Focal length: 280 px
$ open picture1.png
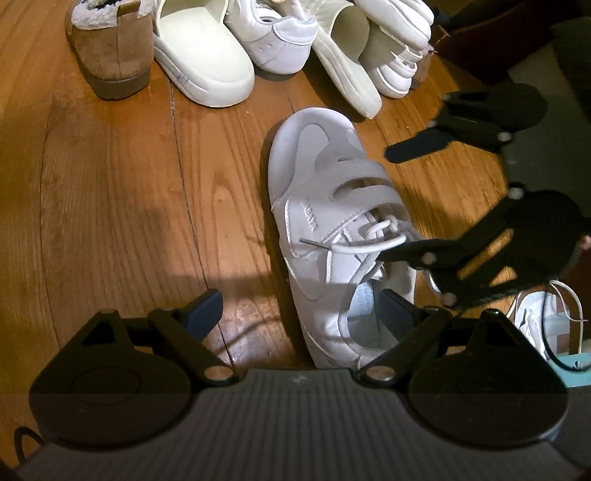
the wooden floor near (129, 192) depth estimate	7.4 inches.
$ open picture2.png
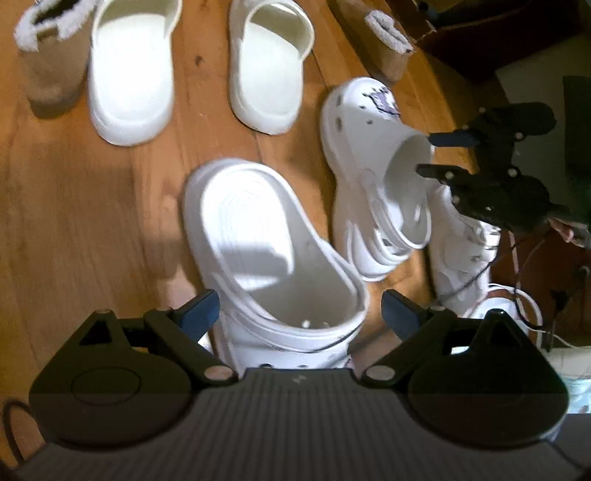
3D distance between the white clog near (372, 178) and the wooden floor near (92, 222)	10.5 inches.
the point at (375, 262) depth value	11.5 inches.
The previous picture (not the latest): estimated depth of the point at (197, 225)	8.2 inches.
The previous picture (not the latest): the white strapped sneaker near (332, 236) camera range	7.2 inches.
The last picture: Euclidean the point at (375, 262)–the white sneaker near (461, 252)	7.2 inches.
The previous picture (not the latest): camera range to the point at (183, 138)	8.7 inches.
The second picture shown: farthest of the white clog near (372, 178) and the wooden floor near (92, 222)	The white clog.
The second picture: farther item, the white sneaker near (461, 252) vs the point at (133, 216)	The white sneaker near (461, 252).
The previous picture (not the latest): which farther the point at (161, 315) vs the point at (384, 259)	The point at (384, 259).
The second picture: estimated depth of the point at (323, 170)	12.8 inches.
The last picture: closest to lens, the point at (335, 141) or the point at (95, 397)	The point at (95, 397).
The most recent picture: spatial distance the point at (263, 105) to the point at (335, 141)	3.6 inches.
